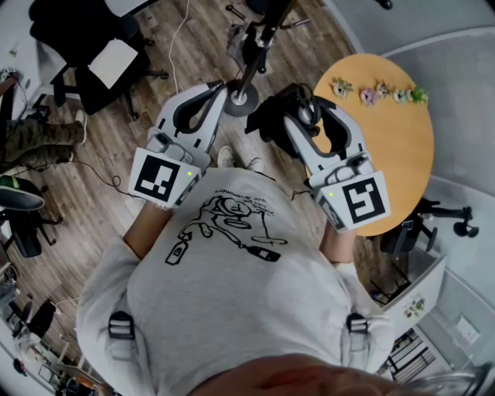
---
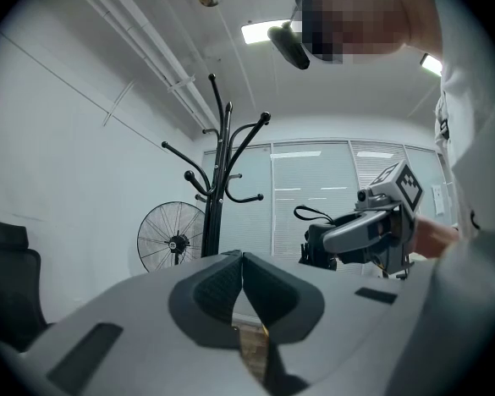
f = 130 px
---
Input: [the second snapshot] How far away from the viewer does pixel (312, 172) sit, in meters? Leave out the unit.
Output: 1.48
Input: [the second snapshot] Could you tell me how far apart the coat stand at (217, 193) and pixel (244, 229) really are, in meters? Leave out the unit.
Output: 1.25
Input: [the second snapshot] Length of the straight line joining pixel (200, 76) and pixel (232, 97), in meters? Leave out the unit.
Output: 0.70
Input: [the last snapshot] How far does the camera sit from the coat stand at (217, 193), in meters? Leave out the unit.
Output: 0.34
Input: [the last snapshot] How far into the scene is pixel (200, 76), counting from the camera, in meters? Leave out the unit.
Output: 1.43
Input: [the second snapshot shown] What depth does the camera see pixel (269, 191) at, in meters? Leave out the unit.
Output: 1.55
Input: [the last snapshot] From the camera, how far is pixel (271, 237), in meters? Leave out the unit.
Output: 1.43
